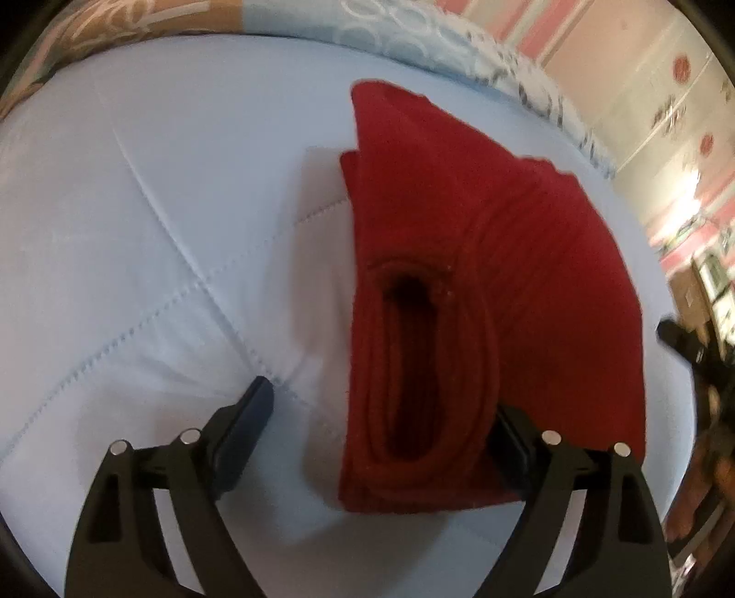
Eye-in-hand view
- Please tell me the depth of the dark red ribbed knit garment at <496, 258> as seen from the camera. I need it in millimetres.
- about 120 millimetres
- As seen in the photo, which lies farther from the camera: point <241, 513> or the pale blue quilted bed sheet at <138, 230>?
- the pale blue quilted bed sheet at <138, 230>
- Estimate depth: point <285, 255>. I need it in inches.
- about 6 inches
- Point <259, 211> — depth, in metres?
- about 0.16 metres
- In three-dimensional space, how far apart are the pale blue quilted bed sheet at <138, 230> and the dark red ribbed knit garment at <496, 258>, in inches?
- about 8 inches
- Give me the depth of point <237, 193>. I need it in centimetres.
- about 16 centimetres
